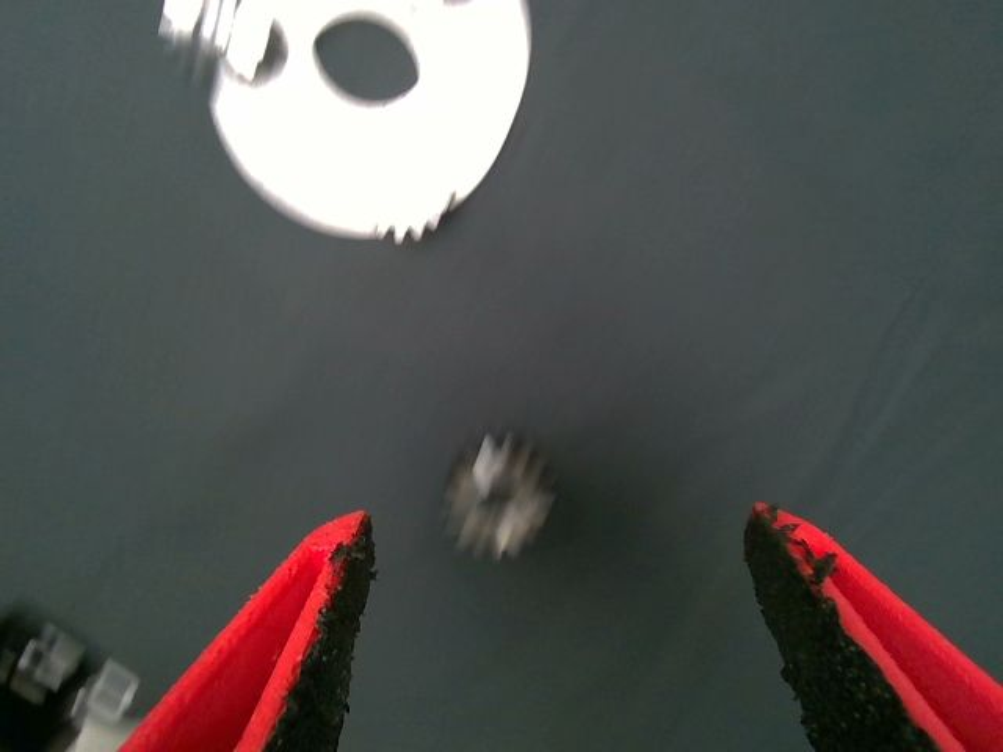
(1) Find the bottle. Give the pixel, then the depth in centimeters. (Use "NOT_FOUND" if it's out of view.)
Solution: NOT_FOUND
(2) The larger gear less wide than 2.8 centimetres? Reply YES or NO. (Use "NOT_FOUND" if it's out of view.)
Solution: NO
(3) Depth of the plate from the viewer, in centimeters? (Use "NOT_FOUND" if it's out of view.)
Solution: approximately 26.9 centimetres
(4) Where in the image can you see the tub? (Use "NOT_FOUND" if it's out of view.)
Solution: NOT_FOUND
